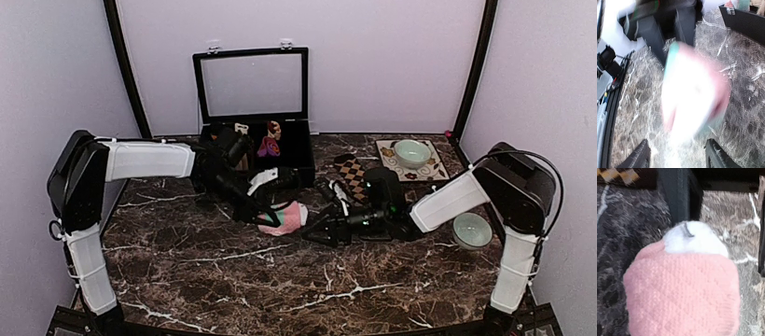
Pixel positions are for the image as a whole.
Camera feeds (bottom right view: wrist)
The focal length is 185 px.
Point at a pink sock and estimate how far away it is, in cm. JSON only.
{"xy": [682, 317], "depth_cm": 6.0}
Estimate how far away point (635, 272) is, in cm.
6.8
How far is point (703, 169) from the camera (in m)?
0.125
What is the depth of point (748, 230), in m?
0.249
